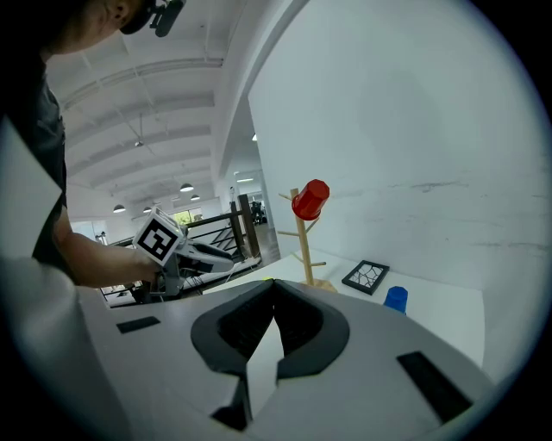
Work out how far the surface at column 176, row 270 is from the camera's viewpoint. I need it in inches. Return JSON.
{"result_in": 7.4}
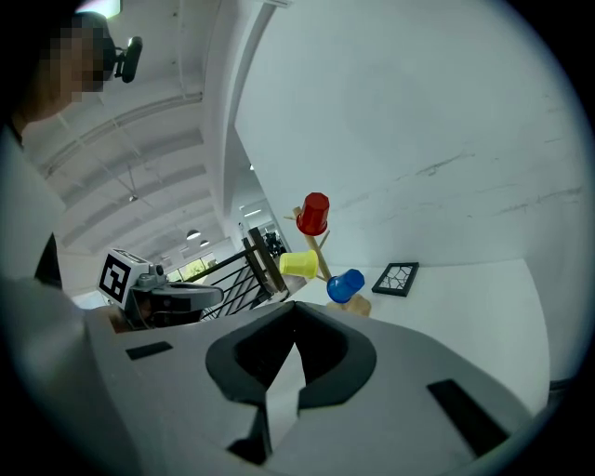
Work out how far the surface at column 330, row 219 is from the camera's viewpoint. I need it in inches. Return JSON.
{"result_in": 25.4}
